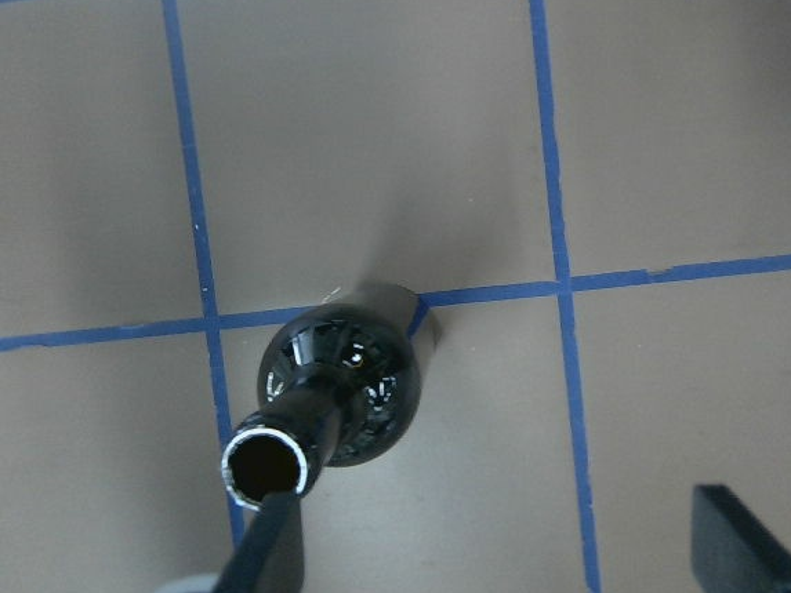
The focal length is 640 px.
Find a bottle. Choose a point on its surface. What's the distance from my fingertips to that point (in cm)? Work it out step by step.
Where the fingertips would meet: pixel (493, 503), depth ≈ 16.0 cm
Bottle: pixel (338, 374), depth ≈ 25.0 cm
Ahead = object depth - fingertip depth = 25.0 - 16.0 = 9.0 cm
Right of the fingertips ≈ -5.4 cm
Down from the fingertips ≈ -1.7 cm
Total distance = √(ahead² + right² + down²) = √(9.0² + (-5.4)² + (-1.7)²) = 10.6 cm
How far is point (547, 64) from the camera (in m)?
0.415
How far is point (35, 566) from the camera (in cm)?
45.7
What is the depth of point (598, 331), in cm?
42.3
